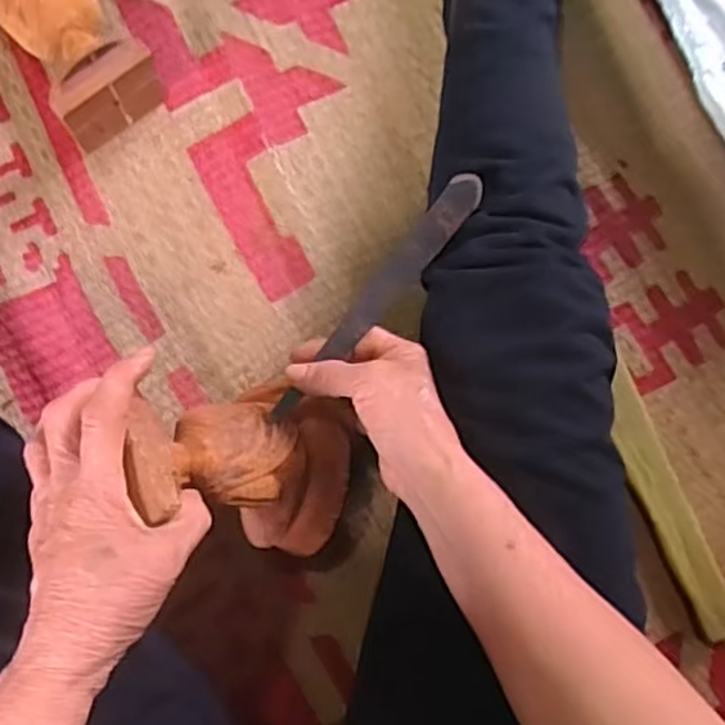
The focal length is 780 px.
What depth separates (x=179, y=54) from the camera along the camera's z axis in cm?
60.7

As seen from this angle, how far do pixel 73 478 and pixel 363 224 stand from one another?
0.32 metres

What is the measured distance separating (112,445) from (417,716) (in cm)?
22.6

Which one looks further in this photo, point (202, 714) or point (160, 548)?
point (202, 714)

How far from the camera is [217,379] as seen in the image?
0.59 metres

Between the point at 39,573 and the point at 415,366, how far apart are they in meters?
0.23

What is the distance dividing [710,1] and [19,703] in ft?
2.23

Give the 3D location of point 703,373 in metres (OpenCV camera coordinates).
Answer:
(0.268, 0.009, 0.610)

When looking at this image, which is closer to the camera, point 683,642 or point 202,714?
point 202,714

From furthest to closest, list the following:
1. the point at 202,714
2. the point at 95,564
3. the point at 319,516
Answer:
the point at 319,516 → the point at 202,714 → the point at 95,564

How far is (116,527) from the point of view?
374mm

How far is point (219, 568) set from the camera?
1.880 ft

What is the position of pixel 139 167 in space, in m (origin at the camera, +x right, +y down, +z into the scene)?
(-0.171, -0.149, 0.596)

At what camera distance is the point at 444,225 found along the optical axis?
47.8 centimetres

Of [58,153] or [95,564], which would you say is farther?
[58,153]

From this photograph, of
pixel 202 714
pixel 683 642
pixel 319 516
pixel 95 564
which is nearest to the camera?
pixel 95 564

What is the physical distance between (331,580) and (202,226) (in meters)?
0.28

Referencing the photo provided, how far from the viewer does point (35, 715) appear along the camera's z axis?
33.5 centimetres

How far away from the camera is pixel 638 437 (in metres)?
0.58

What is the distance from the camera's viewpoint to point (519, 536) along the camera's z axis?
0.40 m

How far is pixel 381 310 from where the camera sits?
488mm

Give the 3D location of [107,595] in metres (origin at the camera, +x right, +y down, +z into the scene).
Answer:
(-0.119, 0.108, 0.361)

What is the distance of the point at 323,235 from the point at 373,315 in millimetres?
141
